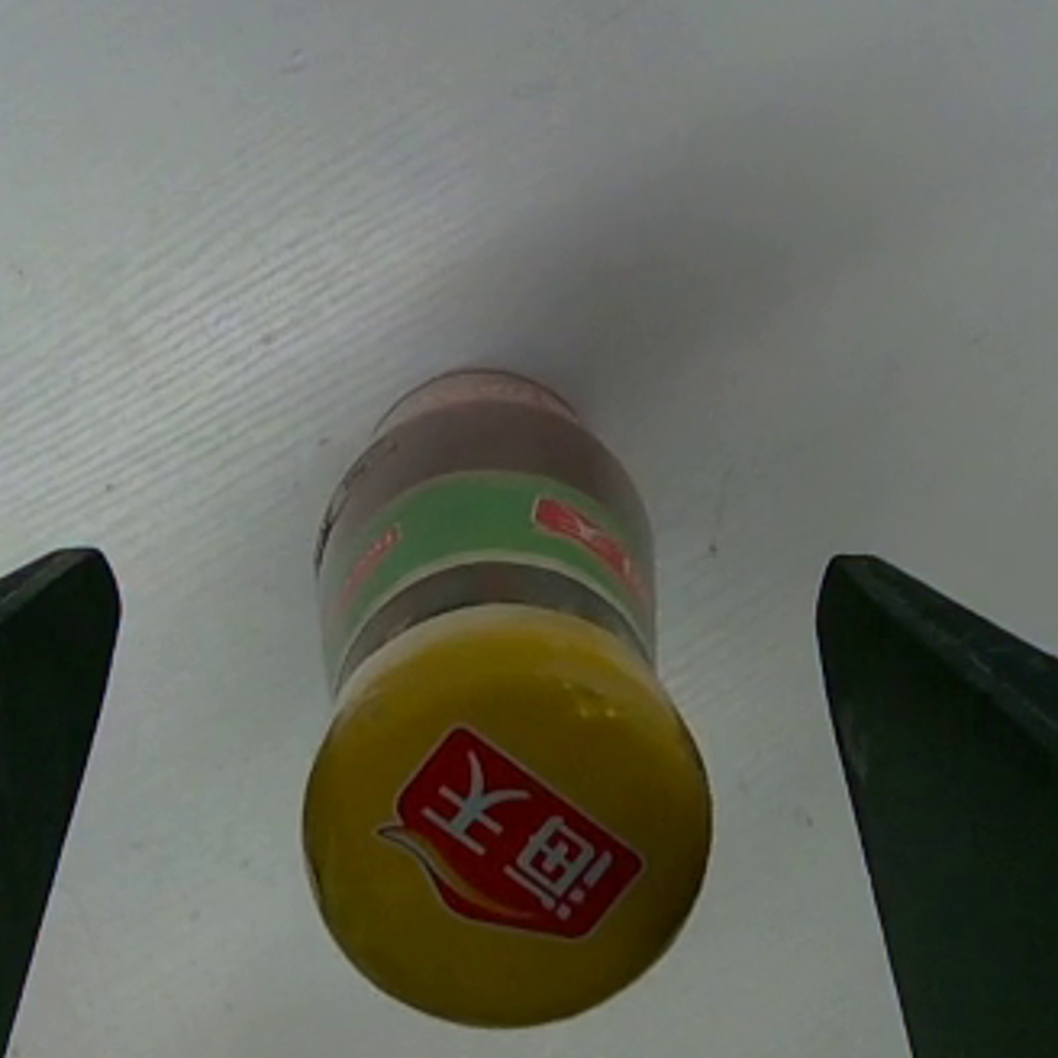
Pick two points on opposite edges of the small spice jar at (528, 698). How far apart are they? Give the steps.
Physical size ≈ 2.6 cm
Edges: (337, 698), (666, 698)
Size in pixels = 666 - 337 = 329 px
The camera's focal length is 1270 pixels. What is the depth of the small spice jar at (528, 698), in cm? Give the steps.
Depth = focal length × physical size / size in pixels = 1270 × 2.6 / 329 = 10.0 cm
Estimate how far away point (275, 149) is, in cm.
27.1
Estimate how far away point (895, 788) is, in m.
0.121
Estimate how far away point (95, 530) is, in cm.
27.8
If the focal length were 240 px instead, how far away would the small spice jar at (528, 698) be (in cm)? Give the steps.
Depth = focal length × physical size / size in pixels = 240 × 2.6 / 329 = 1.9 cm
